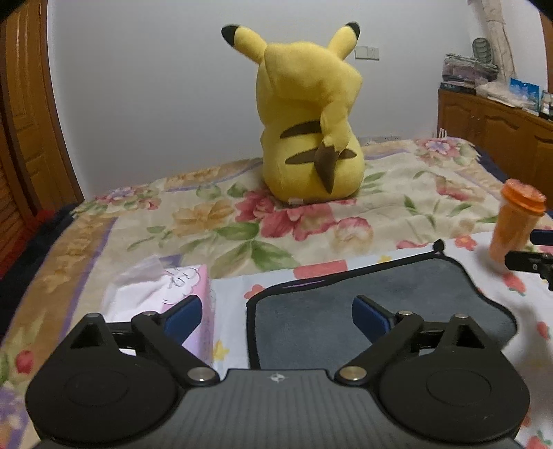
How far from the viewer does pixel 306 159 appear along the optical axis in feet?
1.58

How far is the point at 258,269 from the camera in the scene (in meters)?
0.39

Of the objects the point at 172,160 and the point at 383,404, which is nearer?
the point at 383,404

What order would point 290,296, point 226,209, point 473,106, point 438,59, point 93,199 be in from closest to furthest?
point 290,296 < point 226,209 < point 93,199 < point 473,106 < point 438,59

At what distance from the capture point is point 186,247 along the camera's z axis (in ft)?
1.51

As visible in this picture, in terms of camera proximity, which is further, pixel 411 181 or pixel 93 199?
pixel 93 199

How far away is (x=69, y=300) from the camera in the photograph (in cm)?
32.0

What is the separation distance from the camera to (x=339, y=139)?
0.45 m

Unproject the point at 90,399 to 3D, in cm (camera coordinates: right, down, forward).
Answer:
(-4.4, 3.8, 3.9)

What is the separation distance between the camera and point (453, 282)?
281 millimetres

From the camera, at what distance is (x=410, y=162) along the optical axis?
2.269 feet

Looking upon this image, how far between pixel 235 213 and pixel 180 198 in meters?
0.19

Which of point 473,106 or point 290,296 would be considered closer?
point 290,296

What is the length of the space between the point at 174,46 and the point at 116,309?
1.44 m

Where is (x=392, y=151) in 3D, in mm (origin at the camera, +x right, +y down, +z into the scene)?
(370, -286, 749)

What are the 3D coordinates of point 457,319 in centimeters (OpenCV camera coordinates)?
(7.1, 3.2, 8.2)

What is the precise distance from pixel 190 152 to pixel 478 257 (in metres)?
1.47

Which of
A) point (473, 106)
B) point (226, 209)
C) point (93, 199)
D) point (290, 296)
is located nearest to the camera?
point (290, 296)

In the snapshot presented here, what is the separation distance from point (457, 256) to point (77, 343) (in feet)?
1.47

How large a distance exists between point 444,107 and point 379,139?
58.7 cm

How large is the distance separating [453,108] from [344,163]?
4.845 feet

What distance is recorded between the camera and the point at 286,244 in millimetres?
441

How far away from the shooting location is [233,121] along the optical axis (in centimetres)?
133.3
